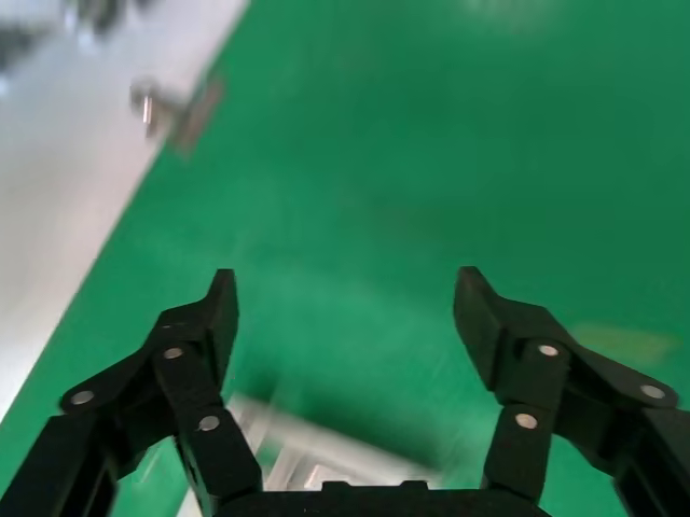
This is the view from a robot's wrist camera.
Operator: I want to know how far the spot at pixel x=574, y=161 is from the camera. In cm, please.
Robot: Around 36.2 cm
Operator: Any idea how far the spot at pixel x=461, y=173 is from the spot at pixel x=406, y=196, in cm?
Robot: Around 4.7 cm
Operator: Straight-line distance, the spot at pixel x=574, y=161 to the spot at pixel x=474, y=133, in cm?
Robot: Around 7.5 cm
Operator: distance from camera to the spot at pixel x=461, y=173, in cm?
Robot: Around 35.3 cm
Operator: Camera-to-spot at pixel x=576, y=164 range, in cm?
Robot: Around 36.1 cm
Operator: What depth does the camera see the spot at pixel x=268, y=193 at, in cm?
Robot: Around 33.5 cm
